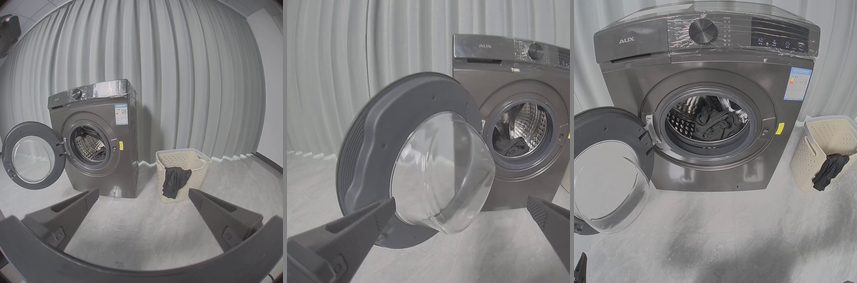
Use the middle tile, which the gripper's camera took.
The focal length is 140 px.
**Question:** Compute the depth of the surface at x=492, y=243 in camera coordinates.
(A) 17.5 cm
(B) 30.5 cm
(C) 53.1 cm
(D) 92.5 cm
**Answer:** (C)

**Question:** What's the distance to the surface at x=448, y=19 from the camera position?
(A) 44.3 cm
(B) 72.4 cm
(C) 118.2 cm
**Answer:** (B)

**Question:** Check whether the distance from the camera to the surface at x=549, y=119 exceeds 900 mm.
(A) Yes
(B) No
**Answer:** (B)

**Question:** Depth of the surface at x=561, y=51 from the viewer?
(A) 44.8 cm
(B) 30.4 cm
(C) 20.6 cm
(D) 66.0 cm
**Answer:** (B)

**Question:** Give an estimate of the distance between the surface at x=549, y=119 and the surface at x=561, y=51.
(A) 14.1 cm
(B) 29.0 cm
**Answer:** (B)

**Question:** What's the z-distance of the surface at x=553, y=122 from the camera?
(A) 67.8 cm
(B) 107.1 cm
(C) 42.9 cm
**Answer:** (C)

